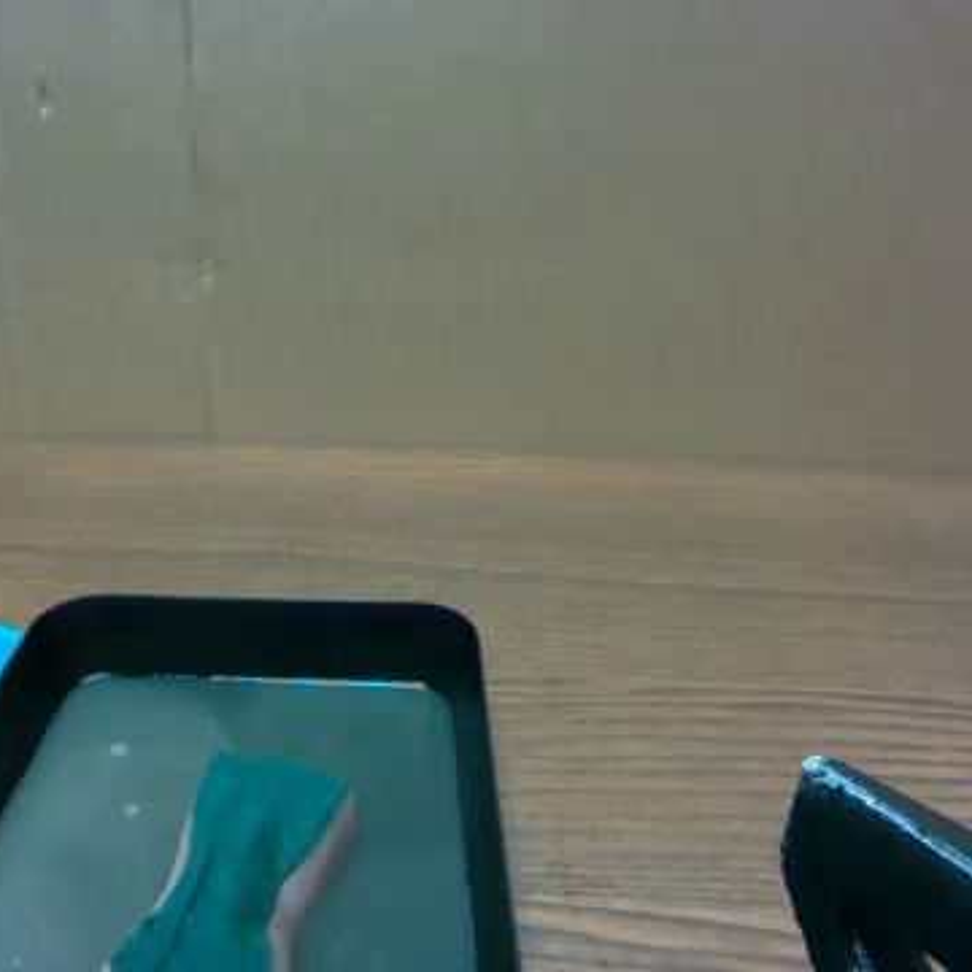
How would the gripper need to translate, in its own coordinates, for its tips to touch the sponge located at (x=241, y=851)? Round it. Reply in plain English.
Answer:
In the end effector's own frame, reaching the sponge located at (x=241, y=851) takes a move of 4cm to the left, 15cm down and 13cm forward.
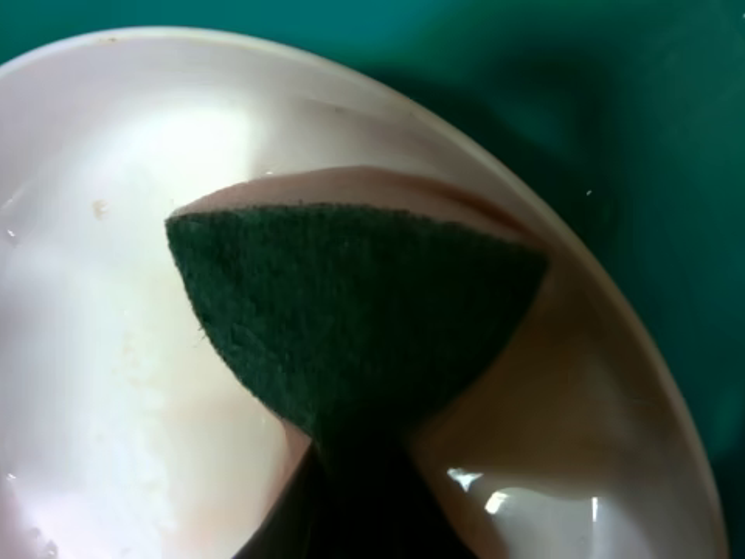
How would the gripper need to translate, in its own coordinates, for its tips to touch the white plate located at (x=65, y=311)? Round it. Reply in plain English.
Answer:
In the end effector's own frame, reaching the white plate takes a move of 7cm to the left, 1cm up and 4cm forward.
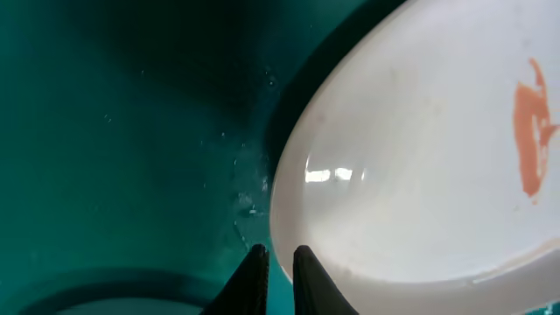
How would the gripper need to translate, in its own coordinates, for its tips to touch the white plate located at (x=420, y=157)? Round it. Reply in plain English.
Answer:
In the end effector's own frame, reaching the white plate located at (x=420, y=157) takes a move of 6cm to the right, 2cm up and 4cm forward.
